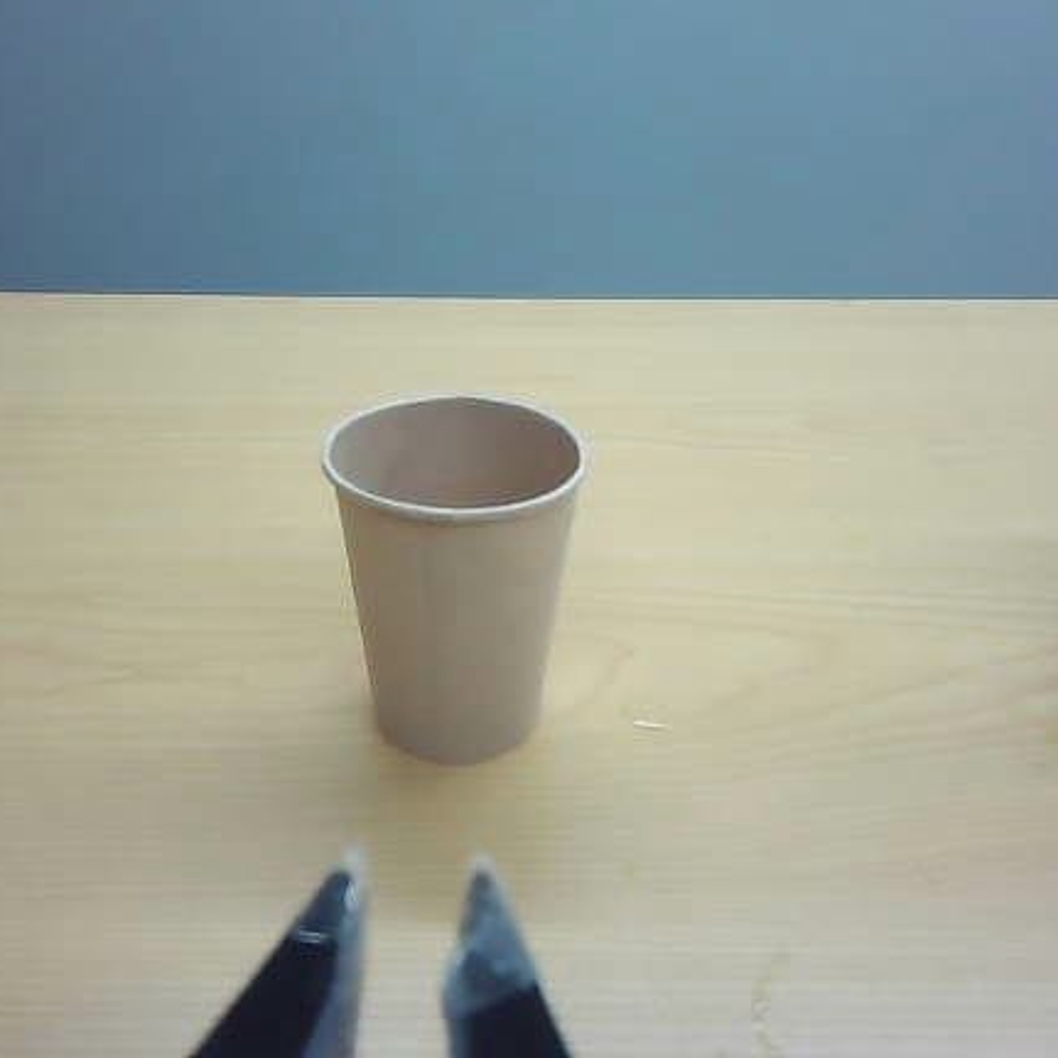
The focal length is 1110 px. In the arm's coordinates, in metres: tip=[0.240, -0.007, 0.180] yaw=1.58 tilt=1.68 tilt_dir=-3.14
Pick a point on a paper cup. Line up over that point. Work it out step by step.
Paper cup: pixel (455, 482)
Going straight down, the gripper lands: below the image
Error right in the image ≈ -0.014 m
Error up in the image ≈ 0.247 m
Image right, in the arm's axes = (cos(yaw), sin(yaw)) = (cos(1.58), sin(1.58)) = (-0.009, 1.000)
Image up, in the arm's axes = (-sin(yaw), cos(yaw)) = (-1.000, -0.009)
Move = error right · image right + error up · image up = -0.014 · (-0.009, 1.000) + 0.247 · (-1.000, -0.009) = (-0.247, -0.016) m
New position = tip + move = (0.240, -0.007) + (-0.247, -0.016) = (-0.007, -0.023) m
Distance to move = √((-0.247)² + (-0.016)²) = 0.248 m
Already lined up (within 0.02 m)? 0.248 ≥ 0.02, so no
